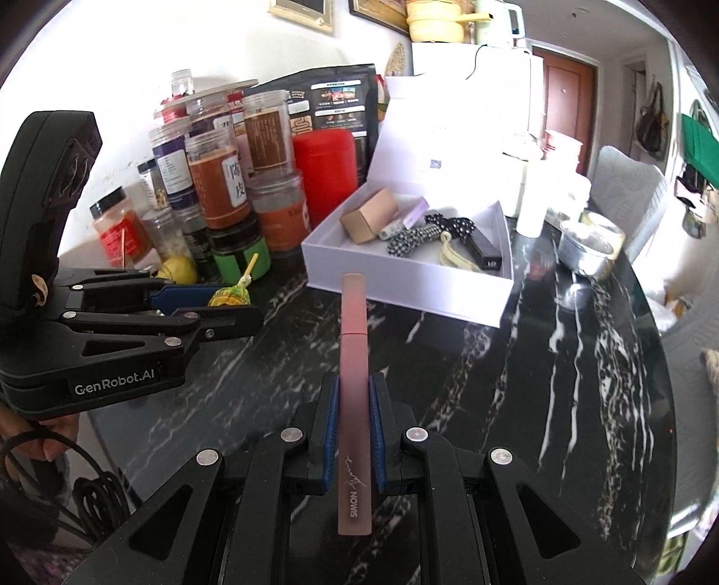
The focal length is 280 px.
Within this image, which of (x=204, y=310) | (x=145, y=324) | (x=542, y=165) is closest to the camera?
(x=145, y=324)

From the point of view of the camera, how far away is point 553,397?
0.191 metres

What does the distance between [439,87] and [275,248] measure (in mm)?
432

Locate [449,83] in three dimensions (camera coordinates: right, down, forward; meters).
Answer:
(0.180, -0.418, 0.369)

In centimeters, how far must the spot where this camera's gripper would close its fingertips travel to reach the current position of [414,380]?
11.2

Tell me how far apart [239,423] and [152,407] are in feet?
0.354

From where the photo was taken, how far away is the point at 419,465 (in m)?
0.066

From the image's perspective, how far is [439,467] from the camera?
6.0 centimetres

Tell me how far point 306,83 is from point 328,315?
405 mm

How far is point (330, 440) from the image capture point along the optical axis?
3.08 inches

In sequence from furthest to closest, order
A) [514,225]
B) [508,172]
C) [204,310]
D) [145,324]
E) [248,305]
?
[514,225] → [508,172] → [248,305] → [204,310] → [145,324]

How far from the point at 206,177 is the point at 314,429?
28.9 cm

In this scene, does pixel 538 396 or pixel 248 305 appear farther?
pixel 538 396

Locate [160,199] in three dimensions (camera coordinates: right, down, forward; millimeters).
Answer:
(-284, -159, 312)

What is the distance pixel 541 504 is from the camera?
0.138 ft

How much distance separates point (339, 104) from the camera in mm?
386

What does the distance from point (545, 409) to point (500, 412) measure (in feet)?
0.152

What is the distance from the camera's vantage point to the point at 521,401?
196mm

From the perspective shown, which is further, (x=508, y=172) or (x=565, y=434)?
(x=508, y=172)

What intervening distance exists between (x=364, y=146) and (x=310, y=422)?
47.6cm

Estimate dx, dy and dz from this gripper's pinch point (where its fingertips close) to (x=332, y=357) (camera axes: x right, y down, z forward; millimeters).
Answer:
(-20, 9, 121)

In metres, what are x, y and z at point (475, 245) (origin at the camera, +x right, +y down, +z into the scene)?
(0.150, -0.076, 0.310)

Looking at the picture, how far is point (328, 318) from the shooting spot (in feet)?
0.940

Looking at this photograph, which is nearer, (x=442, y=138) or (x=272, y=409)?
(x=272, y=409)

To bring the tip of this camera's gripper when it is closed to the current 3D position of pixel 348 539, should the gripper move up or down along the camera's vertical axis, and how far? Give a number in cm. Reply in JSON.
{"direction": "down", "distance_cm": 11.6}

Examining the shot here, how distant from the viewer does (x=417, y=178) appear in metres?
0.403

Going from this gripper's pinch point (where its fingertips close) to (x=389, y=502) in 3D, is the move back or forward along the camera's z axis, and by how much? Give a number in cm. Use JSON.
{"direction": "forward", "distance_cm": 2.4}
